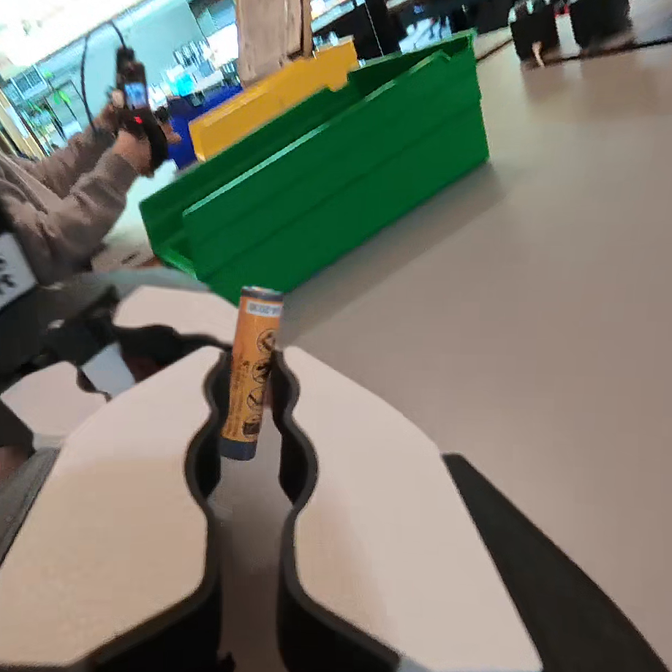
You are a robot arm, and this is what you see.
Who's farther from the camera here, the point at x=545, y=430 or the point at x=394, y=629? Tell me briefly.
The point at x=545, y=430, I'd say.

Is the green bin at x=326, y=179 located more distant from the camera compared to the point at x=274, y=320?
Yep.

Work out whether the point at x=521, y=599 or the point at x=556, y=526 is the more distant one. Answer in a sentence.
The farther one is the point at x=556, y=526.

